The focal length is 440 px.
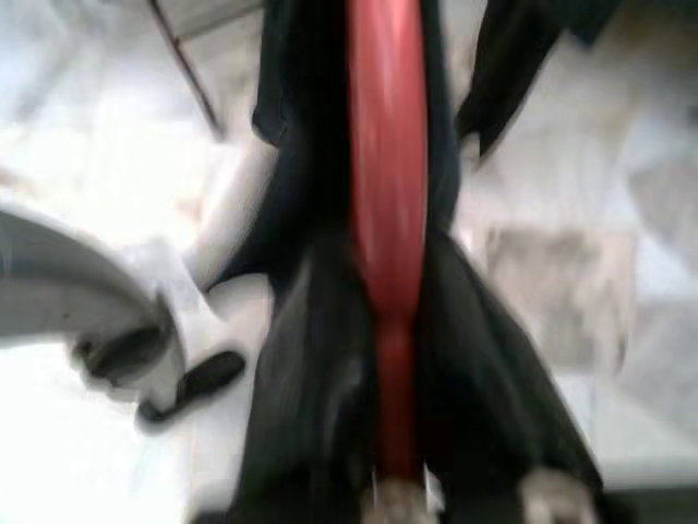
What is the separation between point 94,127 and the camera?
40.53 inches

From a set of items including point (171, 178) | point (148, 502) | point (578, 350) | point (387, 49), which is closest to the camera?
point (387, 49)

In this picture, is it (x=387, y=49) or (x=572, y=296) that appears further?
(x=572, y=296)

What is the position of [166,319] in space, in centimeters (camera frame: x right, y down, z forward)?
(-14.7, 4.9, 35.3)

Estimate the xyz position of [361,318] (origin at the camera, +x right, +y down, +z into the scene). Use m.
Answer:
(0.002, 0.009, 0.066)

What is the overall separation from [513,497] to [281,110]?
0.276ft

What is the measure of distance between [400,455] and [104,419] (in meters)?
0.820

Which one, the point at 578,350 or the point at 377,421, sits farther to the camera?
the point at 578,350

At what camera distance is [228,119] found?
1.056m

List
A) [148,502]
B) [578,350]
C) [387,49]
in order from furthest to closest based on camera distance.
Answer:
[578,350], [148,502], [387,49]

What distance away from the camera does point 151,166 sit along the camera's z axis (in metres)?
0.984

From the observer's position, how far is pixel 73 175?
966mm

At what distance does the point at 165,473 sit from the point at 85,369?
43.7 cm

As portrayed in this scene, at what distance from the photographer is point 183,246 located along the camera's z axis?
0.898 meters

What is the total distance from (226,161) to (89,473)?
649mm

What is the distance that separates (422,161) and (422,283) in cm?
1.9

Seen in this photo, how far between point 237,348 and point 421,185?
78.9cm

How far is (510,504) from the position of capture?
62mm

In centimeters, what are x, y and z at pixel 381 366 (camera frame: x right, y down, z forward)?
(0.5, 1.7, 6.8)

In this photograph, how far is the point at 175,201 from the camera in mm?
945

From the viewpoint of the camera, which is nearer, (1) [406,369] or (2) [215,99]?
(1) [406,369]

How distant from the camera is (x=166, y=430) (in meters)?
0.728

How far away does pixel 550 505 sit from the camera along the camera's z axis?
60 millimetres
